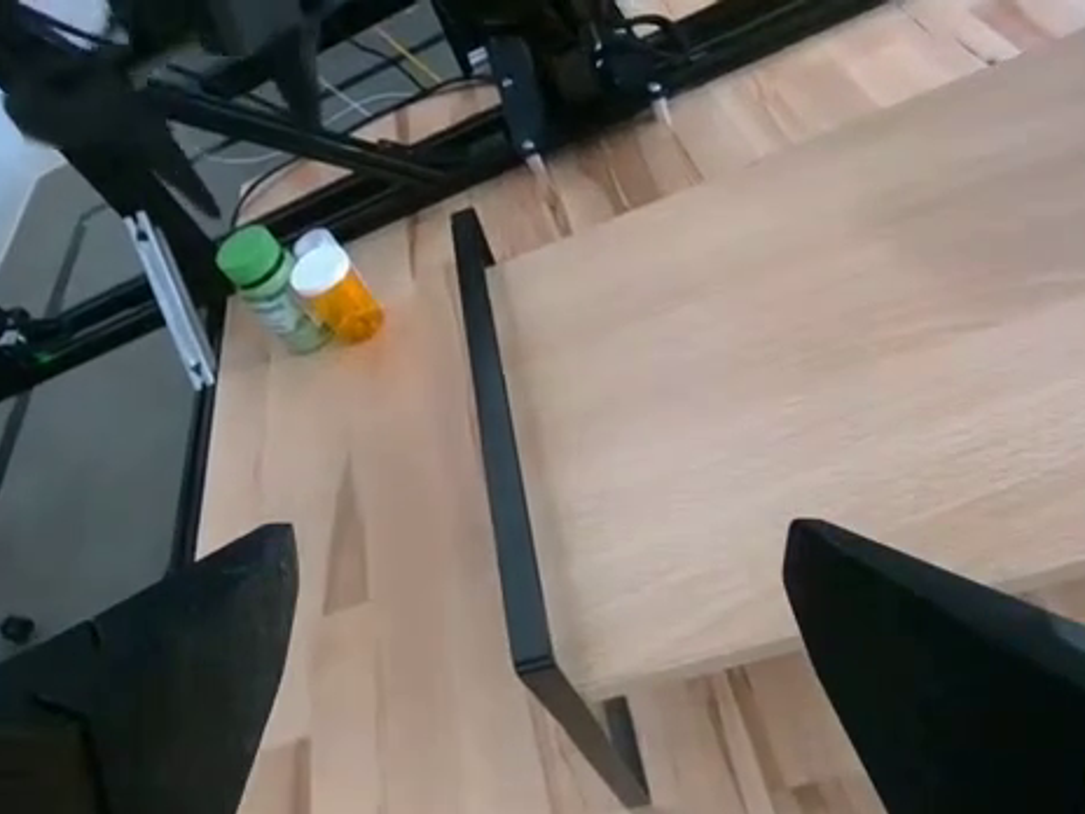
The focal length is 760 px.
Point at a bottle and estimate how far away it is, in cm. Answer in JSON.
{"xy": [256, 260], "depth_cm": 54.6}
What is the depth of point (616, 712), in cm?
35.1
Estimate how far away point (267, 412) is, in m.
0.582
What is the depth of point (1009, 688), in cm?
6.7
